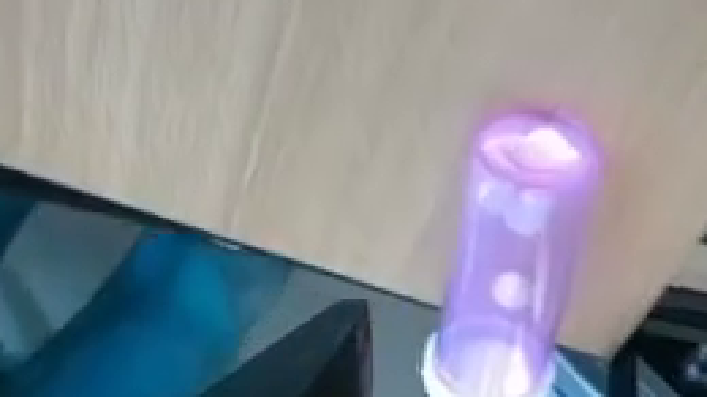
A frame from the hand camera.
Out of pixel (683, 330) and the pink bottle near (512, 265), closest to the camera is the pink bottle near (512, 265).
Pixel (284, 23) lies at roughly 15.7 cm from the camera.
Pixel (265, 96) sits 16.8 cm from the camera.
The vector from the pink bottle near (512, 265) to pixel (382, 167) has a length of 3.1 cm.
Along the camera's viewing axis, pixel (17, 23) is 17.0 cm out.
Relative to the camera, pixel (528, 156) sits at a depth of 15.6 cm.
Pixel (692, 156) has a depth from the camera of 15.4 cm.
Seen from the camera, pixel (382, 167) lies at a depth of 17.2 cm.
